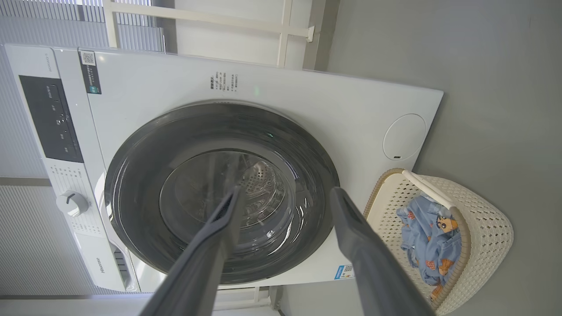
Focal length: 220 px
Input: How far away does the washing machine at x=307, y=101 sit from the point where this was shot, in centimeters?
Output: Somewhere near 40.9 centimeters.
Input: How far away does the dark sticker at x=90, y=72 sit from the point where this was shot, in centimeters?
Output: Somewhere near 34.0 centimeters.
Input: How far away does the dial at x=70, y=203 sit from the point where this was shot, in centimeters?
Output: Somewhere near 41.9 centimeters.
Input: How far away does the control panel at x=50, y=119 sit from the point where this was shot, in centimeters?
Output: Somewhere near 36.9 centimeters.
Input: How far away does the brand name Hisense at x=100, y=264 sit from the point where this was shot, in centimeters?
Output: Somewhere near 50.6 centimeters.
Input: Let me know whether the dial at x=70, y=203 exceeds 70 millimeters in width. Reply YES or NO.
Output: NO.
